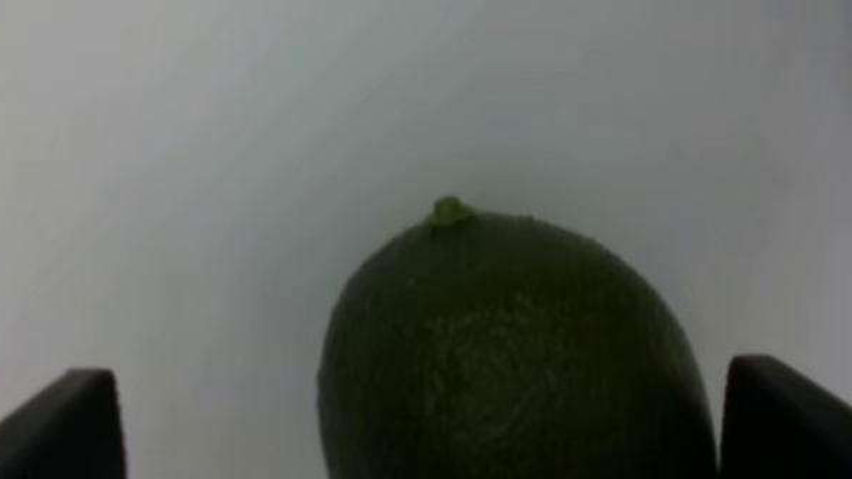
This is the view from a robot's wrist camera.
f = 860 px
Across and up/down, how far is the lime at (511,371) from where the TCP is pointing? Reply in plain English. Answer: Lining up the fingers on the lime at (511,371) means moving them 9 mm right and 15 mm up.
